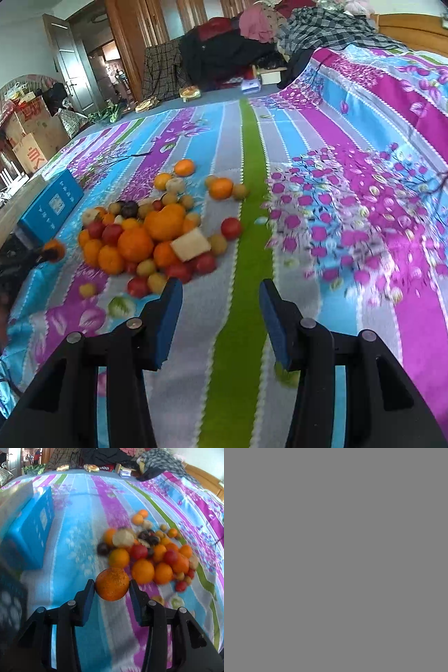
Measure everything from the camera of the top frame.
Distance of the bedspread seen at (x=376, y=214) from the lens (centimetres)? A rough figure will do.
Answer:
I'd say 24 centimetres.
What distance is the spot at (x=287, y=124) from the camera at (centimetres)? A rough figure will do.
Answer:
Depth: 49 centimetres.
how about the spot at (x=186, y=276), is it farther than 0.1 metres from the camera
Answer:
yep
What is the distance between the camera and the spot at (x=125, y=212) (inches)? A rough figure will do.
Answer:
11 inches or so.
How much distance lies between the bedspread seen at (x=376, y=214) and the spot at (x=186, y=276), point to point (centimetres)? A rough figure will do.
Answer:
Roughly 27 centimetres.
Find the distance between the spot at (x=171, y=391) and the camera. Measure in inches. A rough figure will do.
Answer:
I'd say 6 inches.
